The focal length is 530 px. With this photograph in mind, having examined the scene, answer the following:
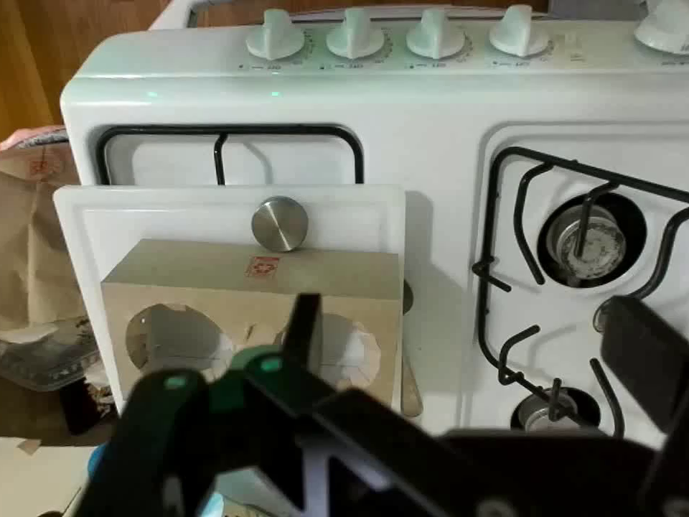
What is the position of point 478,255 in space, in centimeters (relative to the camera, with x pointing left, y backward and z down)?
(-12.6, -49.1, -0.2)

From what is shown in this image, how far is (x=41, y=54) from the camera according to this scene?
1516mm

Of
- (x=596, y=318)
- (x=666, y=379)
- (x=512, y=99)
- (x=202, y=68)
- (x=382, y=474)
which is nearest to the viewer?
(x=382, y=474)

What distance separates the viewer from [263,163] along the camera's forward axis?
45.9 cm

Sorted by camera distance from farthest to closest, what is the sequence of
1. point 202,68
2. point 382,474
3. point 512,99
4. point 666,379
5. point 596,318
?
point 596,318 → point 202,68 → point 512,99 → point 666,379 → point 382,474

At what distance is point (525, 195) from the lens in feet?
1.469

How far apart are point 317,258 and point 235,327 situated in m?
0.086

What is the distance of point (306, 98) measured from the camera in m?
0.428

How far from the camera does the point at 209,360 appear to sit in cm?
50.6

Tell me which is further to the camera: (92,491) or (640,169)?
(640,169)

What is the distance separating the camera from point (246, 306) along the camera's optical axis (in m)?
0.379

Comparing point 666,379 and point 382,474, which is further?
point 666,379

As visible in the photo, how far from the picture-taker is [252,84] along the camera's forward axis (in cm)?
43.6

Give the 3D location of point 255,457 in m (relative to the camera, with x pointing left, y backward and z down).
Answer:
(0.020, -0.117, 0.044)

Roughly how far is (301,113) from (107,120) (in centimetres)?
16.5

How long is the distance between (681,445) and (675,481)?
0.012m

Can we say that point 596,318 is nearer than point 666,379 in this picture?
No

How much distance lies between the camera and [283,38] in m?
0.455

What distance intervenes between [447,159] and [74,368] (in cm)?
61.5

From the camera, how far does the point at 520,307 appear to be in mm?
526

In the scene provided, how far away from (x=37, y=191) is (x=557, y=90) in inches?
24.07

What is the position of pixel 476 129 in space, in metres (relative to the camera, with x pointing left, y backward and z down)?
(-0.109, -0.432, -0.106)

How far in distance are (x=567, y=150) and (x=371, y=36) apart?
0.194 meters
